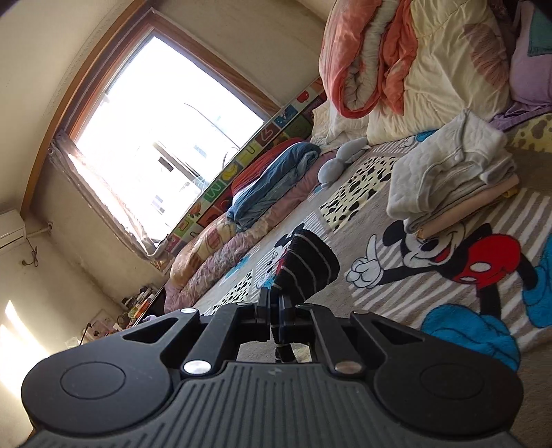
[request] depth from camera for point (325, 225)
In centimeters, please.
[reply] 69.9
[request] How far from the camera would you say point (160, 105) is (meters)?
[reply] 1.618
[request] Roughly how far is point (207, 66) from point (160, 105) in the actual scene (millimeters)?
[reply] 459
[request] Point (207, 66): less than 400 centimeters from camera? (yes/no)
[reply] Yes
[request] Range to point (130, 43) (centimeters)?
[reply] 136.7
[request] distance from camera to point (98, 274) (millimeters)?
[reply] 2016
